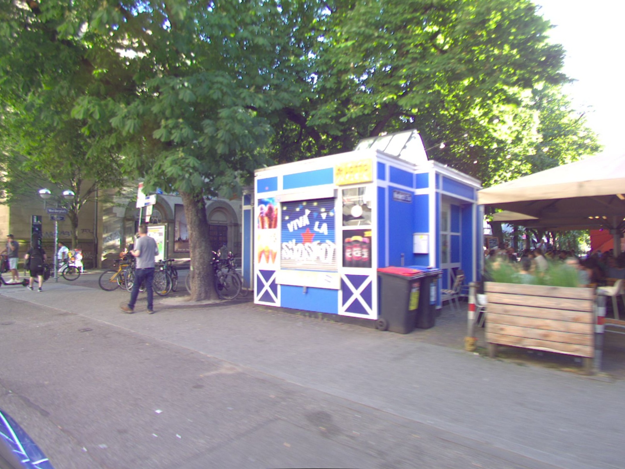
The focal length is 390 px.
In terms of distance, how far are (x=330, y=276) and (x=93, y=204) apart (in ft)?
70.8

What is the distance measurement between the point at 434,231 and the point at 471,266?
284 cm

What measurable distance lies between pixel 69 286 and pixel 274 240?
1127cm

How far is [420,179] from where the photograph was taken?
803cm

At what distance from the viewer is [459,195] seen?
8.95 m

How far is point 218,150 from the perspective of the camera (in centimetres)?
827

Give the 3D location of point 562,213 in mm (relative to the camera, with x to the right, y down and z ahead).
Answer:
(7619, -615, 11741)

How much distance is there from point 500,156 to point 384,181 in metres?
12.5

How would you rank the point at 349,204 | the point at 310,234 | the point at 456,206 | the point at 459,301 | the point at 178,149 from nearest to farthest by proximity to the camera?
the point at 349,204
the point at 310,234
the point at 459,301
the point at 178,149
the point at 456,206

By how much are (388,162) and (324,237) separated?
1.81 metres

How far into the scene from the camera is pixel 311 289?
7.67m

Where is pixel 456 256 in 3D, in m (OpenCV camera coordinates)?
(3.64, 0.54, 9.79)

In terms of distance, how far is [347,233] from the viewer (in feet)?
23.7

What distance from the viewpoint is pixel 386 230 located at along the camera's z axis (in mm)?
7086

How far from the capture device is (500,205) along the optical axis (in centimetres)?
832

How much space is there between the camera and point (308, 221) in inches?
308

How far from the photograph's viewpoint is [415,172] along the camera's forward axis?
8056 millimetres

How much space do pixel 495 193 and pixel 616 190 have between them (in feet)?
5.58

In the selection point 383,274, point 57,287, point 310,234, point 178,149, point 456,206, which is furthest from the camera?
point 57,287

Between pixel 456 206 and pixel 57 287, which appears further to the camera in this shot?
pixel 57 287

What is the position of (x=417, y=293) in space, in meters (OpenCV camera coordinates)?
(1.78, 0.96, 6.55)

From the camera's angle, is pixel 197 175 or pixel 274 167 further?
pixel 274 167

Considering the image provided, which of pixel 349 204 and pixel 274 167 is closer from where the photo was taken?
pixel 349 204
